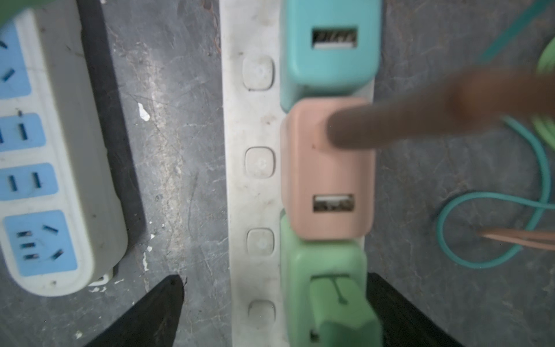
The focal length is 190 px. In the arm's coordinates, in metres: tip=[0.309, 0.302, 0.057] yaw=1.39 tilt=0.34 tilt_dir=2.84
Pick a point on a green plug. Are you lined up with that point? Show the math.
Green plug: pixel (327, 264)
Spot straight below the gripper: (267, 263)
Error right in the image ≈ 0.016 m
Error up in the image ≈ 0.027 m
Image right, in the arm's axes = (cos(yaw), sin(yaw)) = (cos(1.39), sin(1.39)) = (0.180, 0.984)
Image up, in the arm's axes = (-sin(yaw), cos(yaw)) = (-0.984, 0.180)
Move = error right × image right + error up × image up = 0.016 × (0.180, 0.984) + 0.027 × (-0.984, 0.180) = (-0.024, 0.021) m
Target = tip + move = (0.309, 0.302) + (-0.024, 0.021) = (0.285, 0.323) m
Distance to move = √((-0.024)² + 0.021²) = 0.032 m
Lined up (within 0.02 m)? 0.032 ≥ 0.02, so no
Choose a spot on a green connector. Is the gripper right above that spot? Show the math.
Green connector: pixel (339, 300)
Spot straight below the gripper: (267, 263)
Error right in the image ≈ 0.017 m
Error up in the image ≈ 0.023 m, after correcting for the viewing angle (in raw pixels, the point is below the landing spot)
Image right, in the arm's axes = (cos(yaw), sin(yaw)) = (cos(1.39), sin(1.39)) = (0.180, 0.984)
Image up, in the arm's axes = (-sin(yaw), cos(yaw)) = (-0.984, 0.180)
Move = error right × image right + error up × image up = 0.017 × (0.180, 0.984) + 0.023 × (-0.984, 0.180) = (-0.020, 0.021) m
Target = tip + move = (0.309, 0.302) + (-0.020, 0.021) = (0.289, 0.323) m
Distance to move = √((-0.020)² + 0.021²) = 0.029 m
Lined up (within 0.02 m)? 0.029 ≥ 0.02, so no
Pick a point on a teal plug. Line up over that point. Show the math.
Teal plug: pixel (330, 60)
Spot straight below the gripper: (267, 263)
Error right in the image ≈ 0.015 m
Error up in the image ≈ 0.083 m
Image right, in the arm's axes = (cos(yaw), sin(yaw)) = (cos(1.39), sin(1.39)) = (0.180, 0.984)
Image up, in the arm's axes = (-sin(yaw), cos(yaw)) = (-0.984, 0.180)
Move = error right × image right + error up × image up = 0.015 × (0.180, 0.984) + 0.083 × (-0.984, 0.180) = (-0.079, 0.030) m
Target = tip + move = (0.309, 0.302) + (-0.079, 0.030) = (0.230, 0.332) m
Distance to move = √((-0.079)² + 0.030²) = 0.085 m
Lined up already (within 0.02 m)? 0.085 ≥ 0.02, so no
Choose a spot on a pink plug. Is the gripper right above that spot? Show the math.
Pink plug: pixel (327, 174)
Spot straight below the gripper: (267, 263)
Error right in the image ≈ 0.016 m
Error up in the image ≈ 0.054 m
Image right, in the arm's axes = (cos(yaw), sin(yaw)) = (cos(1.39), sin(1.39)) = (0.180, 0.984)
Image up, in the arm's axes = (-sin(yaw), cos(yaw)) = (-0.984, 0.180)
Move = error right × image right + error up × image up = 0.016 × (0.180, 0.984) + 0.054 × (-0.984, 0.180) = (-0.050, 0.025) m
Target = tip + move = (0.309, 0.302) + (-0.050, 0.025) = (0.259, 0.327) m
Distance to move = √((-0.050)² + 0.025²) = 0.056 m
Lined up (within 0.02 m)? 0.056 ≥ 0.02, so no
